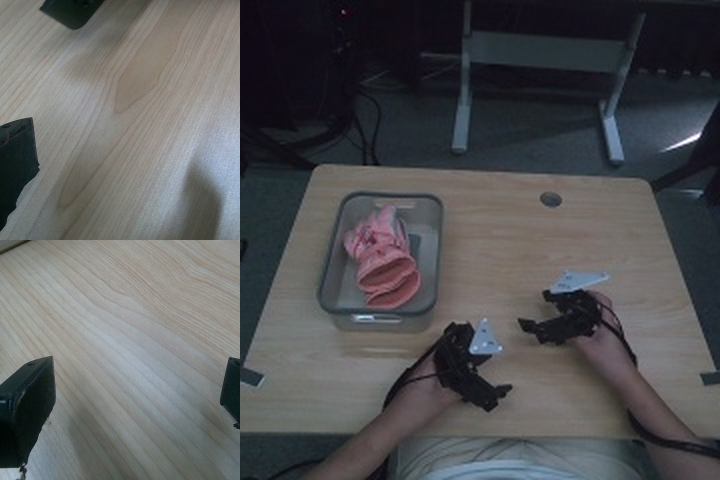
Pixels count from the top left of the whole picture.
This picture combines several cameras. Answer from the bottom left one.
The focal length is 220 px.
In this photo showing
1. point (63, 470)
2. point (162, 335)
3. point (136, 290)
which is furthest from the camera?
point (136, 290)

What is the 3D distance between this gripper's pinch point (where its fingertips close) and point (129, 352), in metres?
0.021

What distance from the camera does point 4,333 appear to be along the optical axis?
0.144 m

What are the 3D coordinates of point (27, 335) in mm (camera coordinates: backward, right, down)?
(-142, -61, -16)

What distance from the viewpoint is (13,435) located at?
63 mm

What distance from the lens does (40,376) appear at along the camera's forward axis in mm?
80

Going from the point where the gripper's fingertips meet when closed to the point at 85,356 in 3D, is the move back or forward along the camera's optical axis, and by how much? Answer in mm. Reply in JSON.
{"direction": "forward", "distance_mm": 18}

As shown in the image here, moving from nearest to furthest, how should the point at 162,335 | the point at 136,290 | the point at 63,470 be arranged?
the point at 63,470, the point at 162,335, the point at 136,290

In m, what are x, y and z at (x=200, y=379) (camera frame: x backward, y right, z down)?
(-0.119, 0.044, 0.011)

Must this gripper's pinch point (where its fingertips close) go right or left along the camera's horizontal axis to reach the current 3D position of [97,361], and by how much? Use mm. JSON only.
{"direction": "left", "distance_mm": 20}

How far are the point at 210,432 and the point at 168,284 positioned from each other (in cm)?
10.6

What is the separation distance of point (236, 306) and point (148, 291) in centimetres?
6.0

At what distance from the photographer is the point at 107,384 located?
0.395 ft

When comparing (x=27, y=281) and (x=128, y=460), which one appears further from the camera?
(x=27, y=281)

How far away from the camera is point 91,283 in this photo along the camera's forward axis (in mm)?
164

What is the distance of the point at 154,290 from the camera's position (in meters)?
0.157

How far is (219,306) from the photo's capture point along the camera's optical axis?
0.477 ft

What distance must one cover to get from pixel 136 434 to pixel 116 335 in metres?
0.061

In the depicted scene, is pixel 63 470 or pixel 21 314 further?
pixel 21 314

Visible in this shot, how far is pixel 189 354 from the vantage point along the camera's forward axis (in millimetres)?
127

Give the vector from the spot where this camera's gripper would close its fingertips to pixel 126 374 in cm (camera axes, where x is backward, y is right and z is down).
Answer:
(-1.0, -0.3, 0.2)

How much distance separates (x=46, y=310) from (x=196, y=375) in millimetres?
108

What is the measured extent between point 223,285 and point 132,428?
0.120m

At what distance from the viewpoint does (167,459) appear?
0.099 m

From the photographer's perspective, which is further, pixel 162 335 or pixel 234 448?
pixel 162 335

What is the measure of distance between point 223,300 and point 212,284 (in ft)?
0.055

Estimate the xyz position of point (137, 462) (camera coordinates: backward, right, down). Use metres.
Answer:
(-0.100, 0.008, 0.047)
